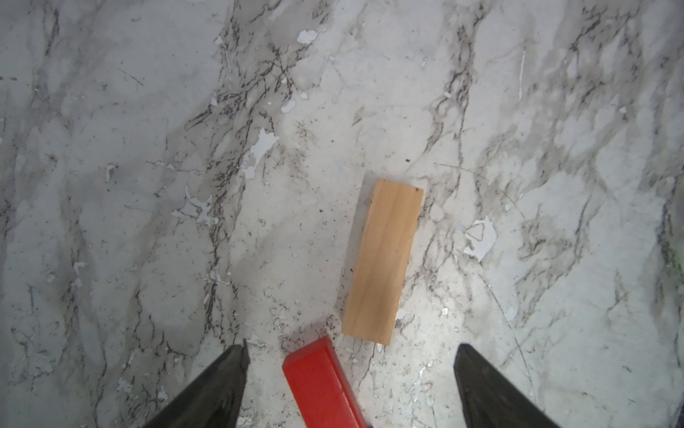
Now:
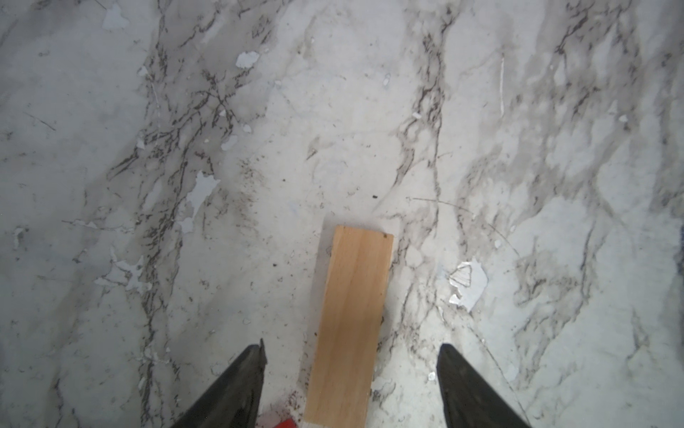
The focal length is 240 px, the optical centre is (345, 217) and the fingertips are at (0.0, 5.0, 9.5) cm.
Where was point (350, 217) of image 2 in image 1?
[386, 175]
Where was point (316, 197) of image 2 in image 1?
[359, 157]
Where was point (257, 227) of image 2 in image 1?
[308, 178]
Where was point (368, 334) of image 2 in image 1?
[398, 267]
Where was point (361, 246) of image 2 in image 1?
[396, 197]
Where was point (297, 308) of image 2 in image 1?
[337, 247]
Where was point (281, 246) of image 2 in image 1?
[326, 195]
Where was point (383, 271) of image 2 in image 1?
[413, 219]
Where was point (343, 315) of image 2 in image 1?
[378, 252]
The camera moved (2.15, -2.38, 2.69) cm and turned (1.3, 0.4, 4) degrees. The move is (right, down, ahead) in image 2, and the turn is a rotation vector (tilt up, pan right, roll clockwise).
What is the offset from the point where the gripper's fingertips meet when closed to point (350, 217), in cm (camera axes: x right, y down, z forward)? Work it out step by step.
In image 1: (386, 175)
Lens distortion: small, but non-square pixels can throw off triangulation
Depth ≈ 13.4 cm
Right of the camera = (x - centre x) × depth / focal length = (350 - 345) × 13.4 / 240 = 0.3 cm
Down from the camera = (y - centre y) × depth / focal length = (217 - 217) × 13.4 / 240 = 0.0 cm
Offset = (right, down, depth) - fingertips = (0.3, 0.0, 13.4) - (0.0, 5.0, 9.5) = (0.3, -5.0, 3.9) cm
Is that point where the fingertips would close? no
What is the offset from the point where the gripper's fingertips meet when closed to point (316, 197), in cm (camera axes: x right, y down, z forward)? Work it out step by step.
In image 1: (359, 157)
Lens distortion: small
With the camera's turn undone = (359, 157) rotated by (-1.3, -0.4, -4) degrees = (353, 162)
Disparity in x = 353 - 316 = 37 px
Pixels from centre = 353 - 345 = 8 px
Depth = (focal length × move right - pixels from centre × move ahead) / disparity = (240 × 2.15 - 8 × 2.69) / 37 = (516 - 21.52) / 37 = 494.48 / 37 = 13.4 cm
Right of the camera = (x - centre x) × depth / focal length = (316 - 345) × 13.4 / 240 = -1.6 cm
Down from the camera = (y - centre y) × depth / focal length = (197 - 217) × 13.4 / 240 = -1.1 cm
Offset = (right, down, depth) - fingertips = (-1.6, -1.1, 13.4) - (0.0, 5.0, 9.5) = (-1.6, -6.1, 3.9) cm
Is that point where the fingertips would close? no
